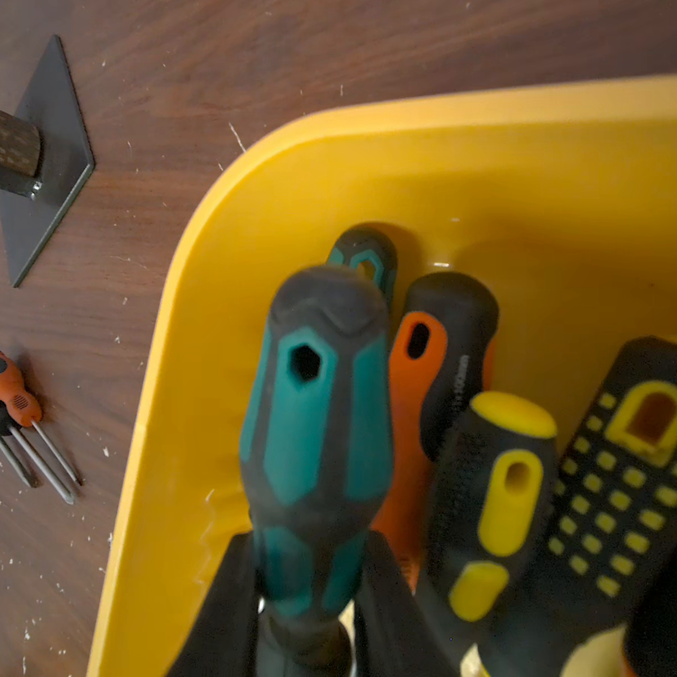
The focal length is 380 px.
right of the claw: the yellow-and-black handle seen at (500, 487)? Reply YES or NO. YES
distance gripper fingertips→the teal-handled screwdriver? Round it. around 5 cm
